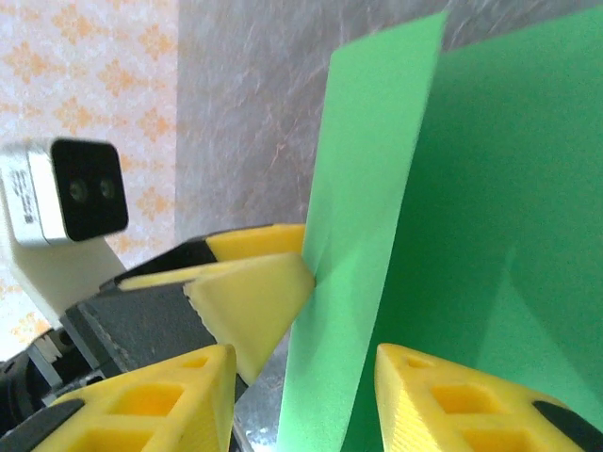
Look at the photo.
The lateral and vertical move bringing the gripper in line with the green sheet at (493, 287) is 5.3 centimeters to the right and 1.0 centimeters up.
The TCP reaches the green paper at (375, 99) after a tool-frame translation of 2.0 centimeters to the right, 5.8 centimeters up and 4.5 centimeters forward.
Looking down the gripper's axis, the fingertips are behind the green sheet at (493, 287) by 1.7 centimeters.
